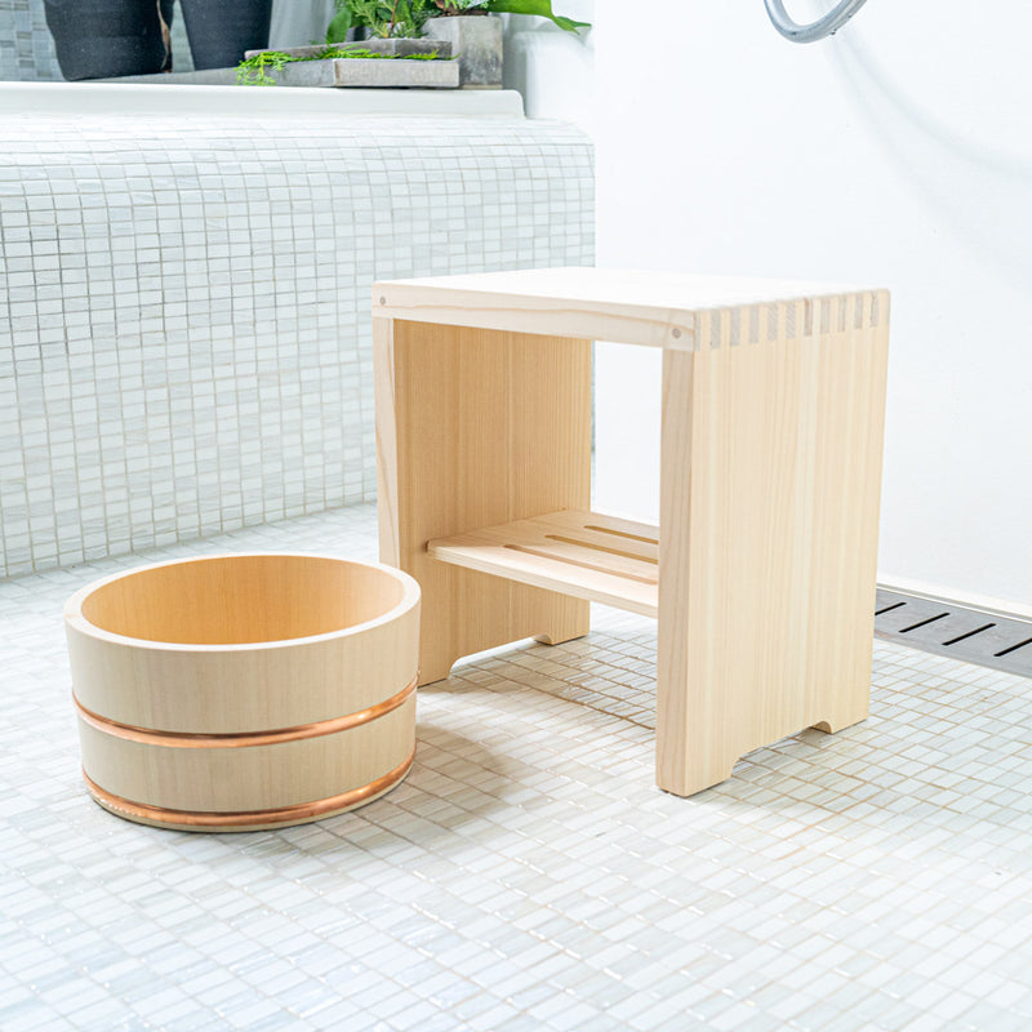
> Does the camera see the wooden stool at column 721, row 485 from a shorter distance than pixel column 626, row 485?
Yep.
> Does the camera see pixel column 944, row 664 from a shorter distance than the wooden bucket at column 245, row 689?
Nope.
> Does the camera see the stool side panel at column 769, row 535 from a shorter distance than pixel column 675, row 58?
Yep.
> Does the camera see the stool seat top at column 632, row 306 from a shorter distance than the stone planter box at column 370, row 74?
Yep.
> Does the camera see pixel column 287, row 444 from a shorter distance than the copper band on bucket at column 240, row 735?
Nope.
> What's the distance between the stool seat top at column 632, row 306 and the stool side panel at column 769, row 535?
Approximately 178 millimetres.
